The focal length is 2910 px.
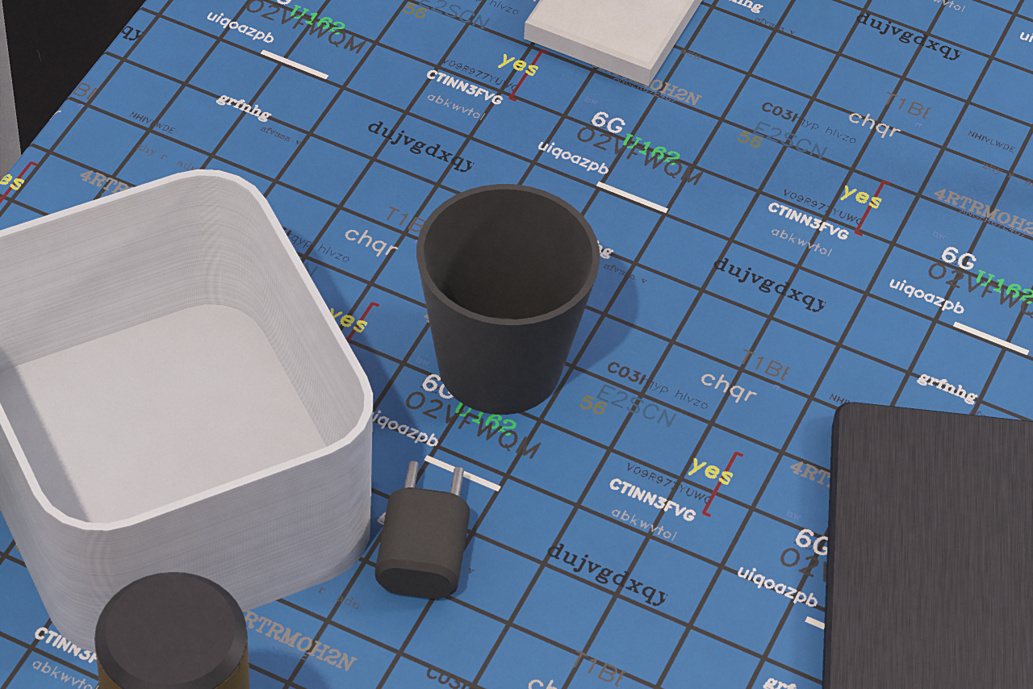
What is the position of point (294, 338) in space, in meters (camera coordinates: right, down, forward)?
(-0.093, -0.003, 1.218)

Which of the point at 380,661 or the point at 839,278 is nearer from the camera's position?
the point at 380,661

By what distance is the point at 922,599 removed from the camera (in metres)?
1.184

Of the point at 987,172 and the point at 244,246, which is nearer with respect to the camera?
the point at 244,246

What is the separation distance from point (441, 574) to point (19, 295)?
214 millimetres

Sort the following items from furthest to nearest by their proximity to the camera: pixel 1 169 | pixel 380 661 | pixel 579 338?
1. pixel 1 169
2. pixel 579 338
3. pixel 380 661

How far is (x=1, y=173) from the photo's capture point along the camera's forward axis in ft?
6.651

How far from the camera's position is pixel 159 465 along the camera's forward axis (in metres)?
1.217

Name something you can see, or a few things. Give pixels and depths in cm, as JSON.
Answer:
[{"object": "bin", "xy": [175, 402], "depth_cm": 123.8}]

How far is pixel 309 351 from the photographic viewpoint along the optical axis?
120.1cm

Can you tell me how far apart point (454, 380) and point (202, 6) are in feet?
0.861

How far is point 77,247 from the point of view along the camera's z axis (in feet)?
3.955

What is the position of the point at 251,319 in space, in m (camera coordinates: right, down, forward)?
(-0.115, -0.011, 1.267)

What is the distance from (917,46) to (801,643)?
1.139 ft

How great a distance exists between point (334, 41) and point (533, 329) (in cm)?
25.3

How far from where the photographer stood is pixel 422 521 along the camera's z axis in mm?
1181

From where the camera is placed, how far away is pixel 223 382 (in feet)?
4.087

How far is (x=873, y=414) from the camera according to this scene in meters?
1.241
